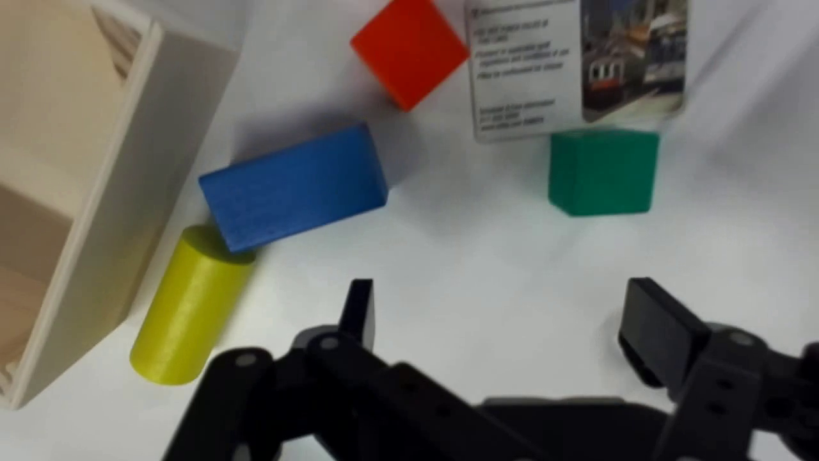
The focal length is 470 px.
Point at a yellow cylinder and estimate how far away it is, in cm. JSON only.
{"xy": [206, 276], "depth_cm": 17.6}
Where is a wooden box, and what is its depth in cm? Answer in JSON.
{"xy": [118, 66], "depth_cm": 17.5}
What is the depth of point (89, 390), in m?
0.221
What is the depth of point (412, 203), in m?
0.198
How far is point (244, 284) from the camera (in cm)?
19.1
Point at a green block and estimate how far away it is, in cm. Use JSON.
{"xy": [604, 159], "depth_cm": 16.5}
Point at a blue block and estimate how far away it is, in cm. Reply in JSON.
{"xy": [285, 193], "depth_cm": 16.5}
